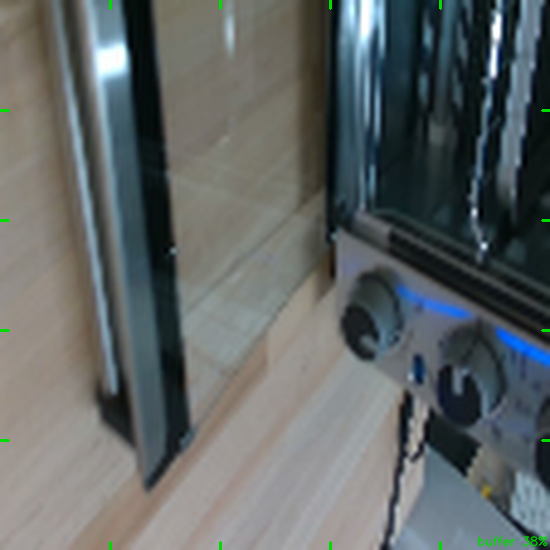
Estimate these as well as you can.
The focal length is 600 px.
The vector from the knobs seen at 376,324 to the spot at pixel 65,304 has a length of 185 millimeters.
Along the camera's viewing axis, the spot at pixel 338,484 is 534 millimeters out.
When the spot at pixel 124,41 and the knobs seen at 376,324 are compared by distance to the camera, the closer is the spot at pixel 124,41.
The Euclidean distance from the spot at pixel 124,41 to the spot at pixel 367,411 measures 394 millimeters.
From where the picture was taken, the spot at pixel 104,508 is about 306 millimeters away.
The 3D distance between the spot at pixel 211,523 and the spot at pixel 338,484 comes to 176 millimeters.
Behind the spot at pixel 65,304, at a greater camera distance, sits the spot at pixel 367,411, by 289 millimeters.
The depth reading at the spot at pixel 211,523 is 387 millimeters.
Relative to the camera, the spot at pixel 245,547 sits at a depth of 430 millimeters.
